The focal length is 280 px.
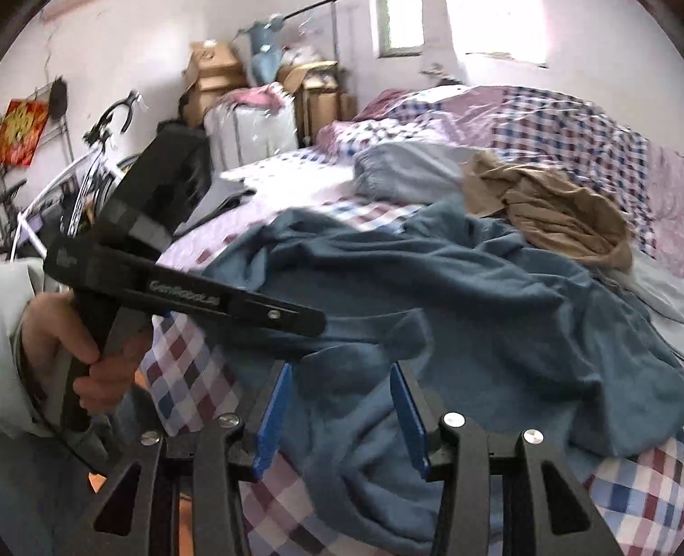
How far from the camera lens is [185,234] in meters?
0.420

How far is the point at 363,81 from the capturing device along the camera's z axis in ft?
4.543

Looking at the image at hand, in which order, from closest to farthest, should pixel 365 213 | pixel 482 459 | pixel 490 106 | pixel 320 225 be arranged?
1. pixel 482 459
2. pixel 320 225
3. pixel 365 213
4. pixel 490 106

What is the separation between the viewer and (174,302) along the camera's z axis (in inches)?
4.07

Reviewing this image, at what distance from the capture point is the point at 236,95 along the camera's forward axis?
1.076 m

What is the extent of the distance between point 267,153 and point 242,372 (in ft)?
4.412

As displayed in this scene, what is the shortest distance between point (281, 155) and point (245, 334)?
0.899m

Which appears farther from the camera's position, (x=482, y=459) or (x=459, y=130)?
(x=459, y=130)

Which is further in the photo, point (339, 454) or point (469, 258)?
point (469, 258)

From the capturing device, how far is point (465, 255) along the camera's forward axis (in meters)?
0.237

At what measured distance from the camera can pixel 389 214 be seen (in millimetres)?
457

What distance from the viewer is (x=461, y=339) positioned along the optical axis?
201mm

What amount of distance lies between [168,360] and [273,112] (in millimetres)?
1348

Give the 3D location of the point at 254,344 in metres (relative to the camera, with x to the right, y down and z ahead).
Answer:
(-0.077, 0.057, 0.229)

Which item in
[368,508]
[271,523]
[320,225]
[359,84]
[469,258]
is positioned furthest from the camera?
[359,84]

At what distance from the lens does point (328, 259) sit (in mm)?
273

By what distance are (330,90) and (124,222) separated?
64.95 inches

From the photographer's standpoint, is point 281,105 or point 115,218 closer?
point 115,218

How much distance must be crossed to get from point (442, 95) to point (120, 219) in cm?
106.5

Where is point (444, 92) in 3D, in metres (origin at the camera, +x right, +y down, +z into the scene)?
(0.382, -0.708, 0.821)

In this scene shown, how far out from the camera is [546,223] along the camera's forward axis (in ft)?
1.150

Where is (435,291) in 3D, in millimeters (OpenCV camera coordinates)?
(78, 11, 221)

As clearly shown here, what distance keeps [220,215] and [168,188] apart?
0.357 meters
